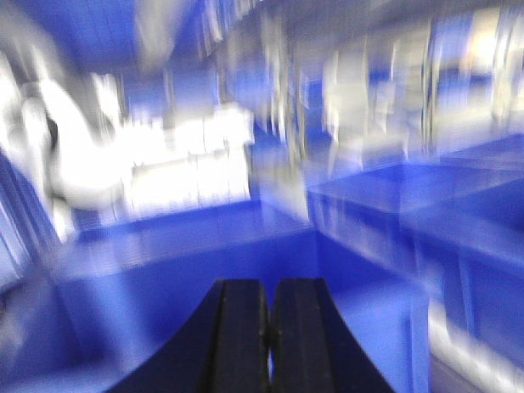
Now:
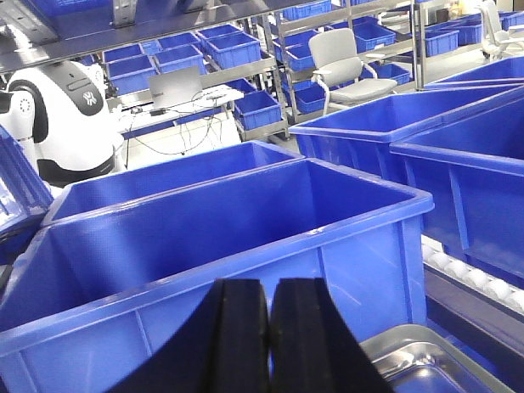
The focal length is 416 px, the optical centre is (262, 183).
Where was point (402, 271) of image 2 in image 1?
[407, 365]
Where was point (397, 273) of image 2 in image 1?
[402, 368]
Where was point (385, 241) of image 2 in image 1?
[392, 334]
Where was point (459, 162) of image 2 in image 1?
[468, 255]
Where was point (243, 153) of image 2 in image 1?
[251, 209]
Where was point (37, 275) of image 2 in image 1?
[36, 333]
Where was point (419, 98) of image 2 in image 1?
[429, 168]
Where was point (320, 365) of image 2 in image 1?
on the gripper
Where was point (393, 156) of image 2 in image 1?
[402, 234]
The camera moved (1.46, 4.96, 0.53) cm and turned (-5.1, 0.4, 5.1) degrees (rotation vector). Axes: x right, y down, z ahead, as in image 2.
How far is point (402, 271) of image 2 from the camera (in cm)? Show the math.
Same point in image 1: (407, 365)
Lens distortion: small
With the camera's turn undone = (407, 365) rotated by (5.1, -0.4, -5.1) degrees = (413, 309)
Shift in y = 309 - 271 = 38 px
Pixels from centre = 309 - 183 = 126 px
Depth = (focal length * move down - pixels from centre * move ahead) / shift = (416 * 4.96 - 126 * 0.53) / 38 = (2063.36 - 66.78) / 38 = 1996.58 / 38 = 52.5 cm
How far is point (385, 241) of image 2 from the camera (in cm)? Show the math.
Same point in image 1: (392, 334)
Lens distortion: small
With the camera's turn undone = (392, 334) rotated by (5.1, -0.4, -5.1) degrees = (396, 282)
Shift in y = 282 - 241 = 41 px
Pixels from centre = 282 - 183 = 99 px
Depth = (focal length * move down - pixels from centre * move ahead) / shift = (416 * 4.96 - 99 * 0.53) / 41 = (2063.36 - 52.47) / 41 = 2010.89 / 41 = 49.0 cm
